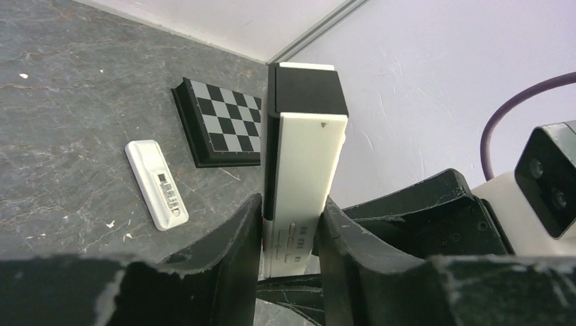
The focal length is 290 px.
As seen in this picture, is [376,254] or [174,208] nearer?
[376,254]

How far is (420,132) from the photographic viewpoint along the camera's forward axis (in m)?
0.765

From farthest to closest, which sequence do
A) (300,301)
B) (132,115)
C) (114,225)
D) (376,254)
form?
(132,115) → (114,225) → (300,301) → (376,254)

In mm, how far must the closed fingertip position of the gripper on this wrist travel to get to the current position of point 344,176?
742

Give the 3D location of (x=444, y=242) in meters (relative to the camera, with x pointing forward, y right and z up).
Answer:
(0.163, 0.085, -0.044)

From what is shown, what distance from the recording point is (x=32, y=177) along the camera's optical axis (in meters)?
0.309

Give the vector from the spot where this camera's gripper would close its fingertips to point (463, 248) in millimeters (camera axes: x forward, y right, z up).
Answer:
(6, 93, -26)

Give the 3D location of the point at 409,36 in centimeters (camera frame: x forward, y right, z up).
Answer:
(75.7, 30.4, 33.1)

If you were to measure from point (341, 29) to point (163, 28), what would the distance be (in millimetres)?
489

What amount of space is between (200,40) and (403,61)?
0.515m

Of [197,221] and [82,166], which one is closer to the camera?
[82,166]

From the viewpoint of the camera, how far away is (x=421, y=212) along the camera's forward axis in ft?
0.540

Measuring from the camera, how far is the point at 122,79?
0.453 meters

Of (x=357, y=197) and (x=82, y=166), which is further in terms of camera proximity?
(x=357, y=197)

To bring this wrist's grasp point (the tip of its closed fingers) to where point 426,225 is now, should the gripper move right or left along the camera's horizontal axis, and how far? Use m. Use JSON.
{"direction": "right", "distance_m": 0.081}

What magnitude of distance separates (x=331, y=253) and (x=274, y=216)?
2.8 centimetres

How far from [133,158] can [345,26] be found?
0.689 m

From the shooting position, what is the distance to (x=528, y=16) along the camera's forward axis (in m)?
0.638

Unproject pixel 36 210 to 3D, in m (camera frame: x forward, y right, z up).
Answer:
(0.299, -0.264, -0.048)

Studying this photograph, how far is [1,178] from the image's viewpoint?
0.289 meters

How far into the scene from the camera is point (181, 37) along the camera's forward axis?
2.021ft

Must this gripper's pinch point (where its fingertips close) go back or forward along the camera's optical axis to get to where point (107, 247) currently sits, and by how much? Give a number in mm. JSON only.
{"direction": "forward", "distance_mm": 188}

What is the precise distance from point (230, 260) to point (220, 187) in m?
0.460

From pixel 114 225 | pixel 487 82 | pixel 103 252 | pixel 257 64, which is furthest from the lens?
pixel 257 64

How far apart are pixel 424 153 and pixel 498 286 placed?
2.632 ft

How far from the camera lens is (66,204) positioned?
0.322 m

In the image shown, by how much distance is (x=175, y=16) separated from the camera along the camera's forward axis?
1.953 feet
